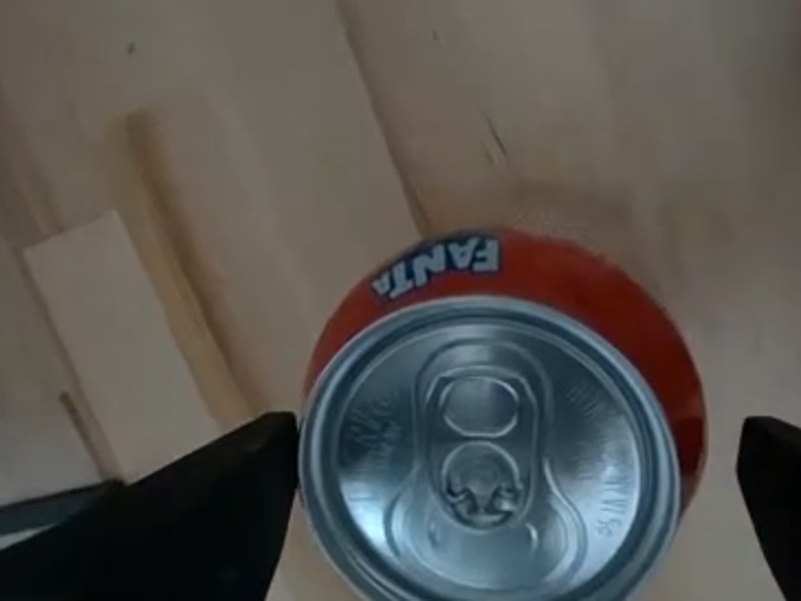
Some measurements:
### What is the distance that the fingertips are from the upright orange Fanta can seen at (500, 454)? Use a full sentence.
Right now, the upright orange Fanta can seen at (500, 454) is 0.5 in from the gripper tips.

